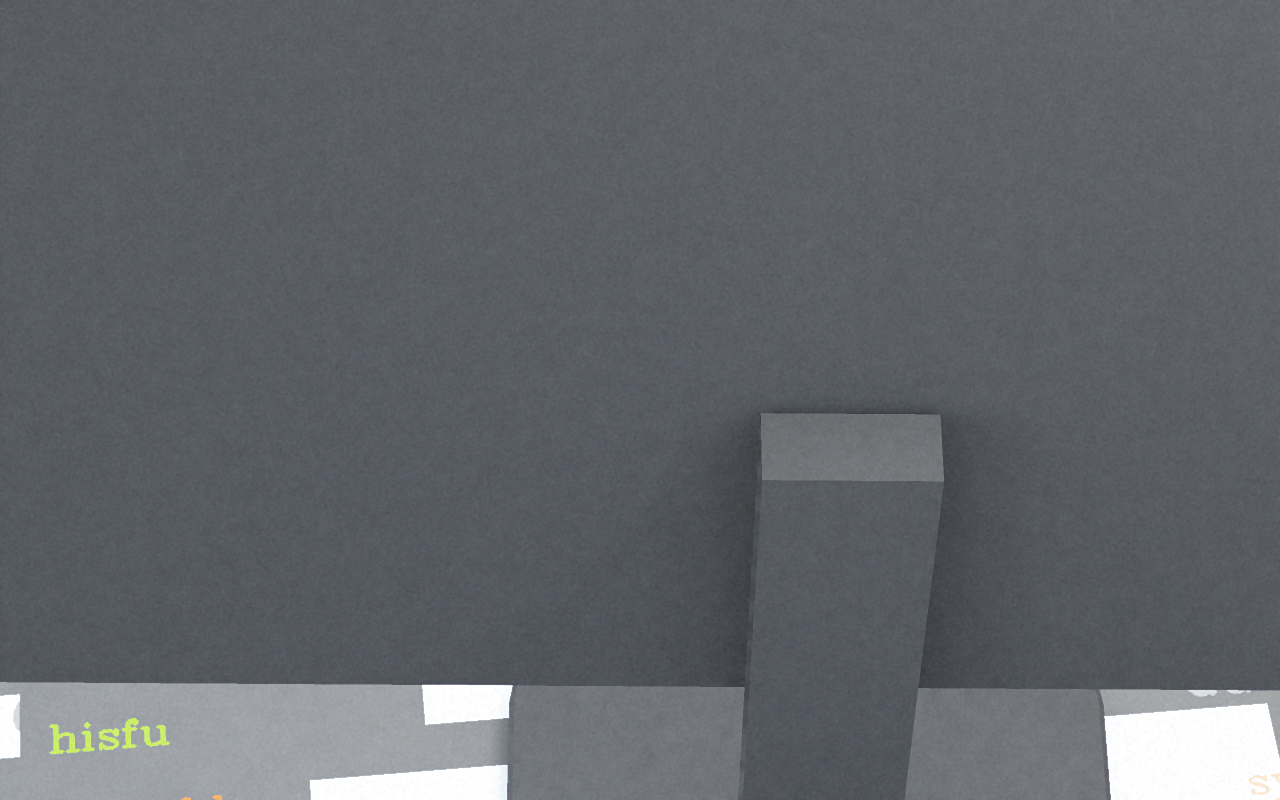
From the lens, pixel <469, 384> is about one hundred twenty-two centimetres away.
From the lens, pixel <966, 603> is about one hundred thirty-two centimetres away.
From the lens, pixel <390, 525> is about one hundred twenty-eight centimetres away.
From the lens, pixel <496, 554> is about one hundred twenty-nine centimetres away.
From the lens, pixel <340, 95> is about one hundred eleven centimetres away.
